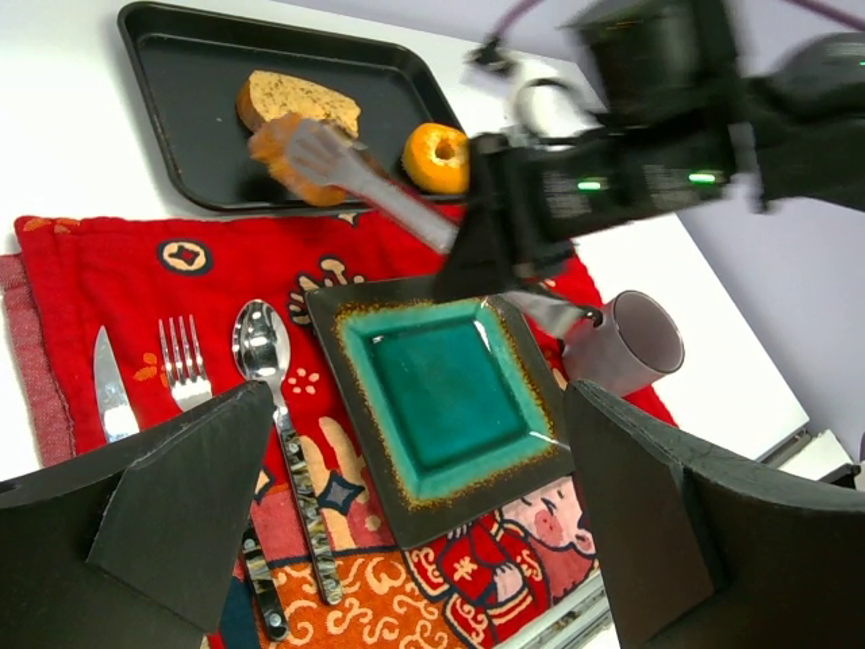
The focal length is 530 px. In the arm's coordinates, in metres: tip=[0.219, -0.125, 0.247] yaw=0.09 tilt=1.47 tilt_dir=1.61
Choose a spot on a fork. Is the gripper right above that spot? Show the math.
Fork: at (183, 363)
Going straight down, the gripper lands at: (254, 540)
Error right in the picture: about -0.066 m
Error up in the picture: about 0.106 m
Picture right, in the arm's axes = (cos(yaw), sin(yaw)) = (cos(0.09), sin(0.09)) = (0.996, 0.090)
Picture up, in the arm's axes = (-sin(yaw), cos(yaw)) = (-0.090, 0.996)
Move = error right * picture right + error up * picture up = -0.066 * (0.996, 0.090) + 0.106 * (-0.090, 0.996) = (-0.075, 0.100) m
Target = tip + move = (0.219, -0.125) + (-0.075, 0.100) = (0.144, -0.025) m
Length of the move = sqrt((-0.075)^2 + 0.100^2) = 0.125 m
Lined up (within 0.02 m)? 0.125 >= 0.02, so no
